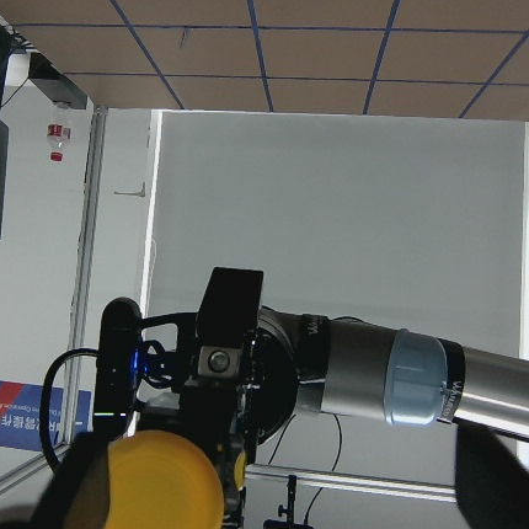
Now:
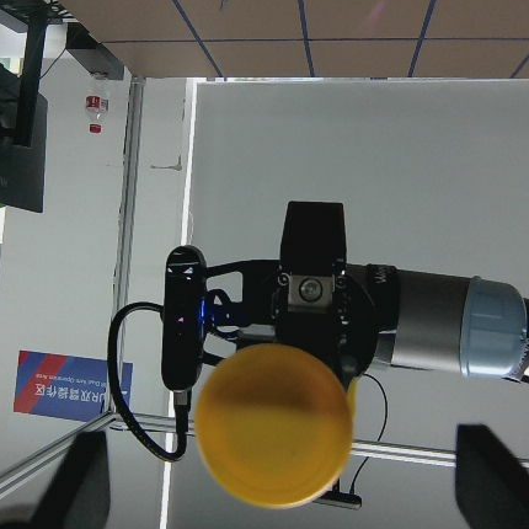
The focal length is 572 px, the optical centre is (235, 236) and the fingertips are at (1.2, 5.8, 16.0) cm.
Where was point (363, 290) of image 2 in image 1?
[285, 349]
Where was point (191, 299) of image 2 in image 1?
[124, 351]
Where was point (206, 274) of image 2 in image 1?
[141, 326]
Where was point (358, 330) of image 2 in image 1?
[278, 386]
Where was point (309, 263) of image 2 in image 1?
[223, 332]
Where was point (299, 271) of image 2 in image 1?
[211, 341]
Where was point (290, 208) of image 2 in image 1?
[213, 275]
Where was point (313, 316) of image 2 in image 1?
[216, 389]
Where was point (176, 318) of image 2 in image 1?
[110, 368]
